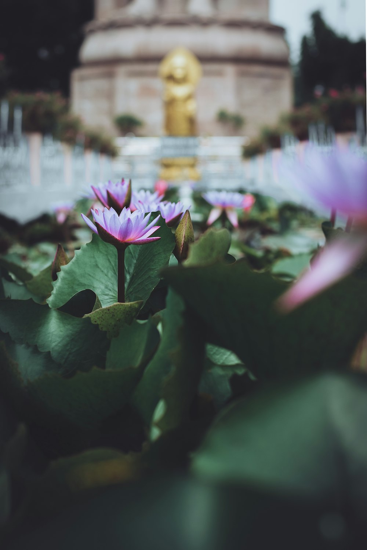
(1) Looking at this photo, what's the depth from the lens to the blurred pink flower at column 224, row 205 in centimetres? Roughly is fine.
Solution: 165 centimetres
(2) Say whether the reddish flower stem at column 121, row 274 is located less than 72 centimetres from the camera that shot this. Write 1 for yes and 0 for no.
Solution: 0
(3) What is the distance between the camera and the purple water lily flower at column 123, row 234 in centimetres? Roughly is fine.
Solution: 95 centimetres
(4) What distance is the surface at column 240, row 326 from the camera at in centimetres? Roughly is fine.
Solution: 78 centimetres
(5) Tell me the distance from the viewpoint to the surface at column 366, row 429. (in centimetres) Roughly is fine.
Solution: 70 centimetres
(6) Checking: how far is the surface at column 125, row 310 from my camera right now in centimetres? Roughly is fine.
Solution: 94 centimetres
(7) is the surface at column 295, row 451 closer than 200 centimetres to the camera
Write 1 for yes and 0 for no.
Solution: 1
